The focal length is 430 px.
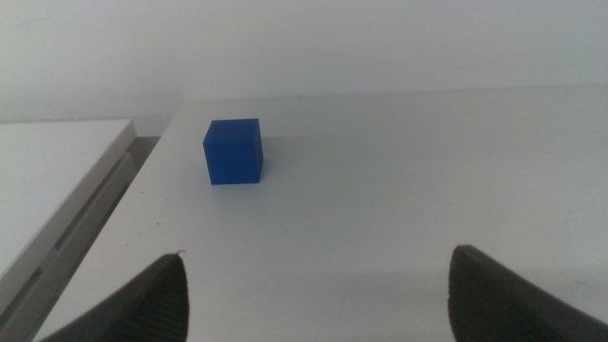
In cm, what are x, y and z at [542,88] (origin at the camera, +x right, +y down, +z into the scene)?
(33.2, -11.4, 60.0)

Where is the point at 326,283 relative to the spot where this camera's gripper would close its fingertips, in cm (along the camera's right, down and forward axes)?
(1.3, 5.3, 20.1)

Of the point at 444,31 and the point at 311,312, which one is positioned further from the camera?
the point at 444,31

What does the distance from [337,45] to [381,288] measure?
0.365m

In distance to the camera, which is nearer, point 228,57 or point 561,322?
point 561,322

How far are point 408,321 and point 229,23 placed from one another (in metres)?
0.436

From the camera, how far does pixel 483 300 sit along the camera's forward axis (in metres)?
0.099

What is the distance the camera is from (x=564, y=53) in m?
0.573

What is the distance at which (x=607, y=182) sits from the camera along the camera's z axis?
1.344 ft

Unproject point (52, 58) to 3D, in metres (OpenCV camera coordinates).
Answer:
(-0.345, -0.155, 0.595)

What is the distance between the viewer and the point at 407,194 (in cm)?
40.9

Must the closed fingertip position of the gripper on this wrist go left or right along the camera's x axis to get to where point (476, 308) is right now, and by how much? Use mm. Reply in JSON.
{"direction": "right", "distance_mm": 37}

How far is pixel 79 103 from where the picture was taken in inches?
24.85

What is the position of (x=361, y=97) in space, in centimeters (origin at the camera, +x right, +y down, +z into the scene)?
(8.2, -10.5, 60.9)

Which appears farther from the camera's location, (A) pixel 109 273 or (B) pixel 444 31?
(B) pixel 444 31

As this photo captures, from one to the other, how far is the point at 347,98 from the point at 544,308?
54.2 cm

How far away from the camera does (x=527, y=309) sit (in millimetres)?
83

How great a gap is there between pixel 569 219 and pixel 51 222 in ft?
1.504

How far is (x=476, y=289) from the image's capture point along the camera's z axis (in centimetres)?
10.2

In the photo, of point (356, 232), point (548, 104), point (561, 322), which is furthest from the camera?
point (548, 104)

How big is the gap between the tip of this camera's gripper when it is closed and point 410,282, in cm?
21.8

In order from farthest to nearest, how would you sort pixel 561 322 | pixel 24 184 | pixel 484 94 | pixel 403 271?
pixel 484 94 > pixel 24 184 > pixel 403 271 > pixel 561 322

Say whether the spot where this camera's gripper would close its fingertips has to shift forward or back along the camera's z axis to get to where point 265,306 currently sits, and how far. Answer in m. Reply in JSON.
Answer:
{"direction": "forward", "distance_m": 0.186}

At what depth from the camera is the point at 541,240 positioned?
1.142 ft

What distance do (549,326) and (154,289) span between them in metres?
0.079

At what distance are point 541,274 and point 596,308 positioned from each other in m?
0.040

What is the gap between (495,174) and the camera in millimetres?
431
